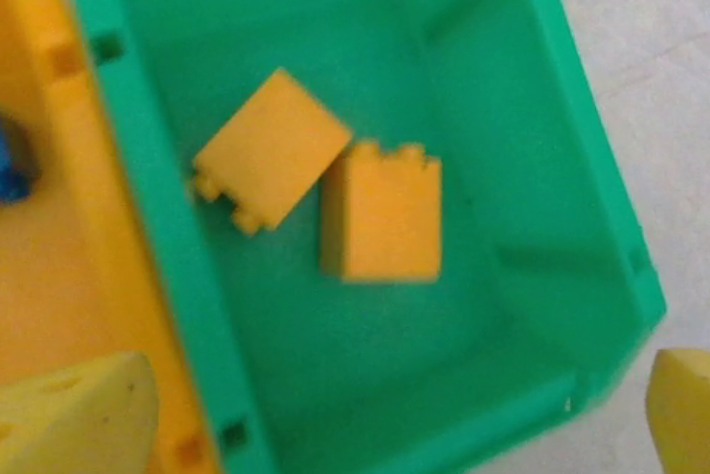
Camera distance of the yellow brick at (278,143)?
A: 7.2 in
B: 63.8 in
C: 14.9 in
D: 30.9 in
A
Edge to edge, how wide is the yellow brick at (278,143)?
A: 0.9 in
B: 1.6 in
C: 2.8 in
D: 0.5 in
B
